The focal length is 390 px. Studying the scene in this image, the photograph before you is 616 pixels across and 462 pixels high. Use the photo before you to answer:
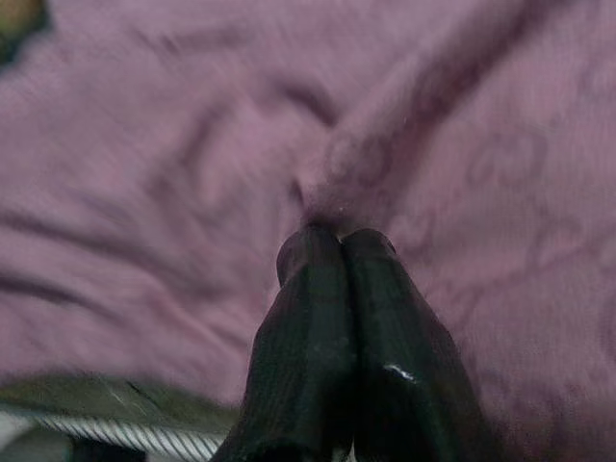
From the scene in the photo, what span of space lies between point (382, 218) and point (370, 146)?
0.018 meters

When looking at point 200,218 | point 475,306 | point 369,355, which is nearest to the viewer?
point 369,355

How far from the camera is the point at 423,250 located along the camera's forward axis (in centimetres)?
10.1

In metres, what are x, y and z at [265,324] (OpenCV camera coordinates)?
(-0.007, 0.016, 0.066)

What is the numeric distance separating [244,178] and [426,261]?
2.13 inches

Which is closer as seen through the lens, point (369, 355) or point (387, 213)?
point (369, 355)

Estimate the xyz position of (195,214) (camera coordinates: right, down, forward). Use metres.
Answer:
(-0.032, -0.004, 0.114)

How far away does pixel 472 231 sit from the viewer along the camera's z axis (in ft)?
0.318

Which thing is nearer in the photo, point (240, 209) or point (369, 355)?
point (369, 355)

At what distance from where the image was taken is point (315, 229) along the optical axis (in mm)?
87

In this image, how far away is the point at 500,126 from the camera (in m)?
0.096

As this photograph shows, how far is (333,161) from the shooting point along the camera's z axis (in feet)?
0.318

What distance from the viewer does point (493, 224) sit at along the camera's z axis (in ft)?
0.312

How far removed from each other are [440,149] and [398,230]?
23 millimetres

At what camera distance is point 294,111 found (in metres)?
0.107

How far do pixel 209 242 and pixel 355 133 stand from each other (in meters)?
0.052

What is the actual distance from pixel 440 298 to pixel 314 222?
0.119 ft

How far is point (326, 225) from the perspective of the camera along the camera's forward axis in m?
0.098

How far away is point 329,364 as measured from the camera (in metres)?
0.057

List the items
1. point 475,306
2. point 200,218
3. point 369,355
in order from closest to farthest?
point 369,355 → point 475,306 → point 200,218

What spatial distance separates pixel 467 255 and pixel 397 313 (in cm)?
4.3

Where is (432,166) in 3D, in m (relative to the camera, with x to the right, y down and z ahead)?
(0.032, -0.015, 0.099)

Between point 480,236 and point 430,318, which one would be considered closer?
point 430,318
